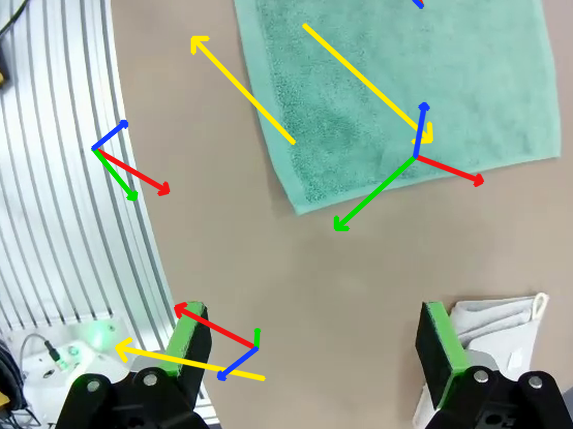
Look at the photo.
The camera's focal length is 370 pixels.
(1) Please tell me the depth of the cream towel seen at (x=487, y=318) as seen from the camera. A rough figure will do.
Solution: about 16 inches
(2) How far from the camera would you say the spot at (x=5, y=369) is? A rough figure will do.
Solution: about 19 inches
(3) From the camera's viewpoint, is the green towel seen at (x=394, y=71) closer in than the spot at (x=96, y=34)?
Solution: yes
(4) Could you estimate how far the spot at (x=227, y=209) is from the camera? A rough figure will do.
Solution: about 13 inches
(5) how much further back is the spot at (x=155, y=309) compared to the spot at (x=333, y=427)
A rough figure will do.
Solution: about 3 inches
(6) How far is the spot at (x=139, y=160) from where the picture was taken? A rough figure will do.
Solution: about 13 inches
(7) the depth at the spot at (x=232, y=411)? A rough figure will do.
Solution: about 16 inches
